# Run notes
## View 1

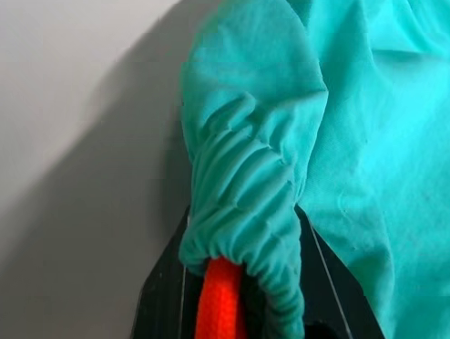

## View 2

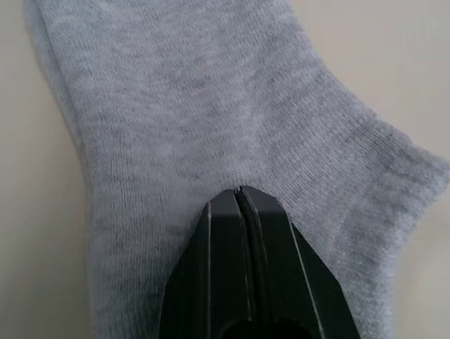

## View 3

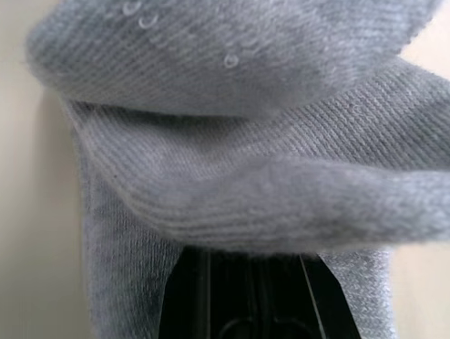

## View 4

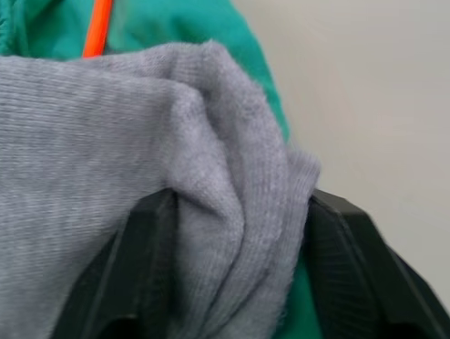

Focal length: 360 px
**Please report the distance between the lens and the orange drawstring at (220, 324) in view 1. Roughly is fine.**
about 2 in

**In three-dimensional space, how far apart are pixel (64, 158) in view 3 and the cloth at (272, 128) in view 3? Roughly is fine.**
about 2 in

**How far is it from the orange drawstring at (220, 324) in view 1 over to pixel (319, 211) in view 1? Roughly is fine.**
about 2 in

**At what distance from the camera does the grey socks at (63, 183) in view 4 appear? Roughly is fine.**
about 3 in

